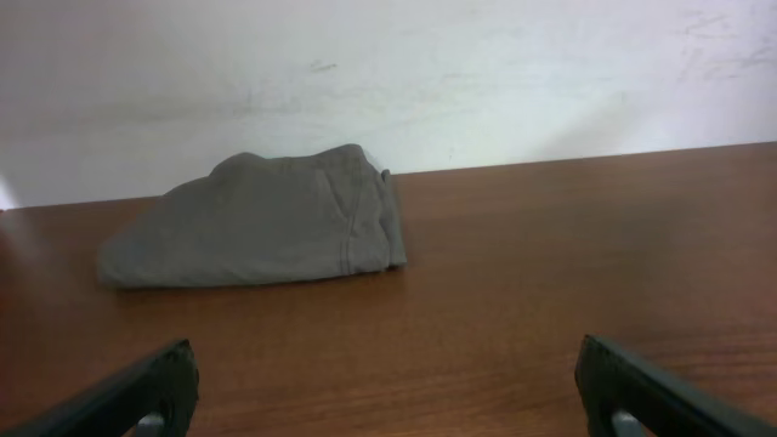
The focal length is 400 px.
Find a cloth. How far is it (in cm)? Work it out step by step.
Position in the image: (282, 219)
Endpoints: (127, 228), (396, 207)
Span in pixels = √((396 - 127)² + (228 - 207)²) = 270 px
True span ≈ 31.1 cm
Distance = focal length × true span / span in pixels = 400 × 31.1 / 270 = 46.1 cm
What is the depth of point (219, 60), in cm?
53.9
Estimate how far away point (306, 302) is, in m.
0.380
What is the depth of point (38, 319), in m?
0.380
